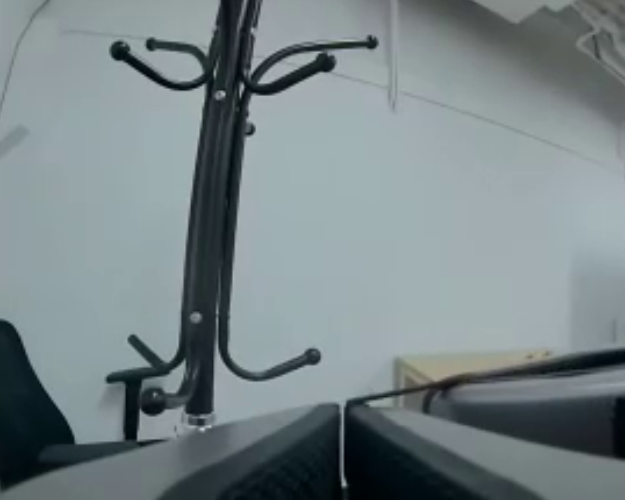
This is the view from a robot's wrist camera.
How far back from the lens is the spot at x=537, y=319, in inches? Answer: Approx. 78.2 inches
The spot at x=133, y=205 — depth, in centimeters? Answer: Approx. 131.5 centimeters
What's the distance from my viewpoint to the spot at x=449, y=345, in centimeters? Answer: Approx. 175.1 centimeters
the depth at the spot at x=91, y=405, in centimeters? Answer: Approx. 121.8 centimeters
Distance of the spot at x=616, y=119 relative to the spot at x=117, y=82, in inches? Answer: Approx. 151.6 inches
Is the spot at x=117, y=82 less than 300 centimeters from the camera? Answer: Yes
